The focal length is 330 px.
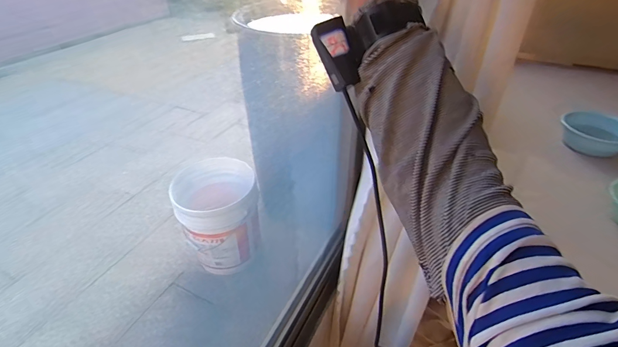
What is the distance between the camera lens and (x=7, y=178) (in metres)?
1.936

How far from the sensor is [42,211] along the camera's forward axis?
1762 mm

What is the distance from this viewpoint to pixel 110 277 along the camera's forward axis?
1.418m

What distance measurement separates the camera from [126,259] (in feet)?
4.899

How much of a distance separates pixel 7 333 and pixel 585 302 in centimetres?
175.1

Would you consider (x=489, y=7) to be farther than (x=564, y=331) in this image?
Yes

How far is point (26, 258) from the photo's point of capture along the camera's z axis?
4.856ft

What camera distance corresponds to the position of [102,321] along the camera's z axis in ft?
4.118

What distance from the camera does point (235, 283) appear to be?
1.306 meters

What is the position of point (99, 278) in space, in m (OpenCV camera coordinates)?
(-0.902, 0.454, 1.409)

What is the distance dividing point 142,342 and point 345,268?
904 mm

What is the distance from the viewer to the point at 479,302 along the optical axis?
217 mm

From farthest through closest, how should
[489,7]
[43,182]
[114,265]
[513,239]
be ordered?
1. [43,182]
2. [114,265]
3. [489,7]
4. [513,239]

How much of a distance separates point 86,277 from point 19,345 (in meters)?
0.300

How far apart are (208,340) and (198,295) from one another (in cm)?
19.3

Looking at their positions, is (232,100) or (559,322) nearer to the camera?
(559,322)

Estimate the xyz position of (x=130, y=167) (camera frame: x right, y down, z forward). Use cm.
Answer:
(-110.9, -3.6, 204.2)

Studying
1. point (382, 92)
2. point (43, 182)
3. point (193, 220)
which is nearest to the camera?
point (382, 92)

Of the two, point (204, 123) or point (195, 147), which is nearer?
point (195, 147)

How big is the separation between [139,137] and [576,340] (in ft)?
8.369

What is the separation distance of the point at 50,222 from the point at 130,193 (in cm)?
38.8

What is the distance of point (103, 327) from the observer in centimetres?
123.7

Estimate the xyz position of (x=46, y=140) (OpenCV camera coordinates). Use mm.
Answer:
(-1861, -233, 2325)
